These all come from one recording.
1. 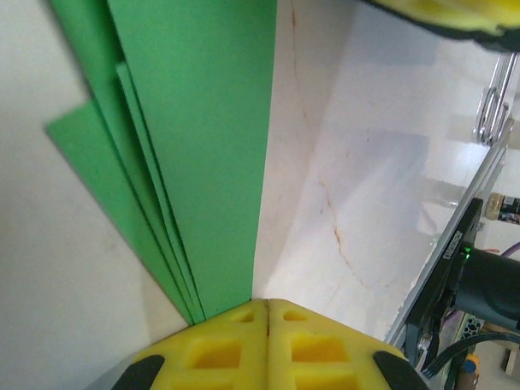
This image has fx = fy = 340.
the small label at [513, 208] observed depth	44.9 centimetres
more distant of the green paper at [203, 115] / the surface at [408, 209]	the surface at [408, 209]
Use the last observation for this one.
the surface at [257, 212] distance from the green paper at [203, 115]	3.0 centimetres
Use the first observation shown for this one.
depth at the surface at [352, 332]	7.1 centimetres
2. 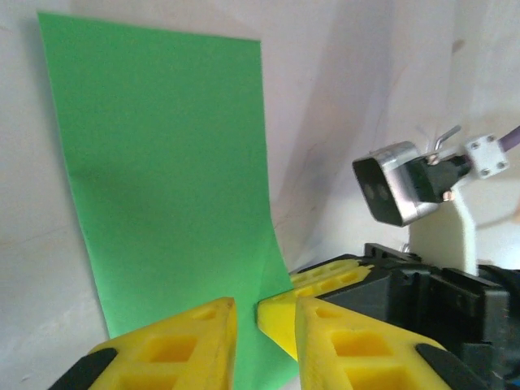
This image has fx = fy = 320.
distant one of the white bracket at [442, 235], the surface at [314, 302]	the white bracket at [442, 235]
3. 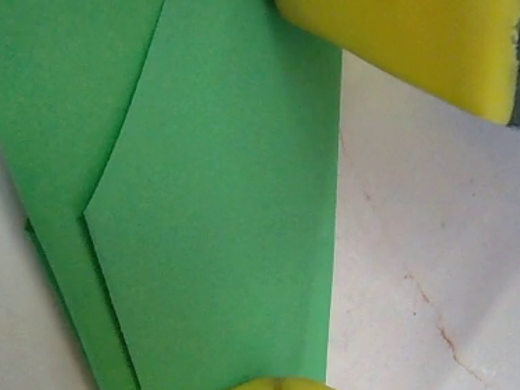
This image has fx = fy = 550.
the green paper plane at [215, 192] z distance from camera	8.2 centimetres
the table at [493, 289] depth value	15.1 centimetres
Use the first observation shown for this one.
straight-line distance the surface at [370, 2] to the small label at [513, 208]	49.5 centimetres
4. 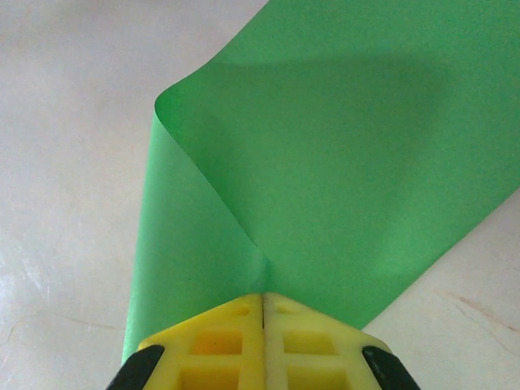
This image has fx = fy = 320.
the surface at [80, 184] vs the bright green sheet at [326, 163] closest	the bright green sheet at [326, 163]
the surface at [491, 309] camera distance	8.1 centimetres
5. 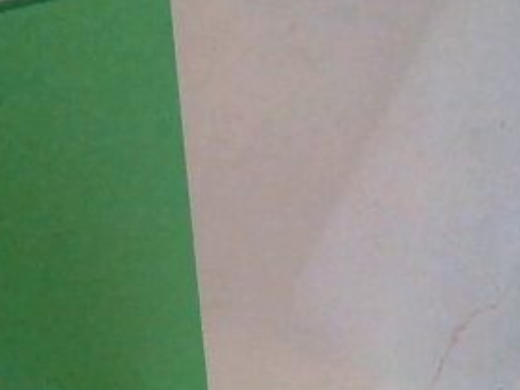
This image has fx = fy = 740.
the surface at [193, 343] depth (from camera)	9.0 centimetres
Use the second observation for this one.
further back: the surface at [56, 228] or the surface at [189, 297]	the surface at [189, 297]
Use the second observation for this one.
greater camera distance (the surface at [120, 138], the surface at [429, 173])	the surface at [429, 173]
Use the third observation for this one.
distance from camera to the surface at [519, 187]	15.5 centimetres
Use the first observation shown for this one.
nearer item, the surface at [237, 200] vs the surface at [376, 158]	the surface at [237, 200]
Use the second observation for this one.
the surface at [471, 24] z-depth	51.4 centimetres
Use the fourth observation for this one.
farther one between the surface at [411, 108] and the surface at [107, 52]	the surface at [107, 52]
